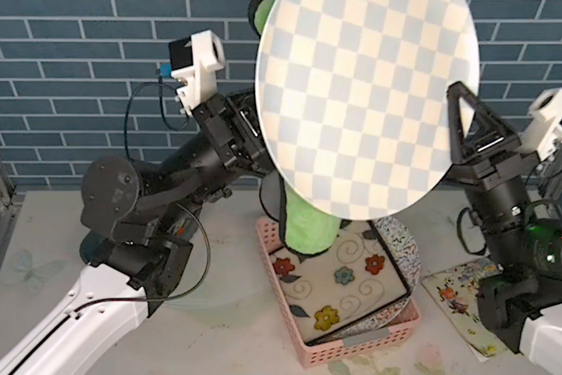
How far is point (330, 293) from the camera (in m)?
1.023
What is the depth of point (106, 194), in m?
0.479
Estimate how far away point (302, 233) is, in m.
0.587
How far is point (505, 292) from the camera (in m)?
0.608
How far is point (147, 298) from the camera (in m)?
0.542
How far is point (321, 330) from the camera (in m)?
0.983
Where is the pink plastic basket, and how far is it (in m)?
(386, 326), 0.941 m
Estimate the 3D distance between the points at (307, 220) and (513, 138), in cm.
21.9
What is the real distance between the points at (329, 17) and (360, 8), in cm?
3.7
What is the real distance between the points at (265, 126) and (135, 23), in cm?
60.1
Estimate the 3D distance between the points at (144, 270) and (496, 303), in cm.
36.4
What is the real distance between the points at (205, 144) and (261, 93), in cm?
7.8
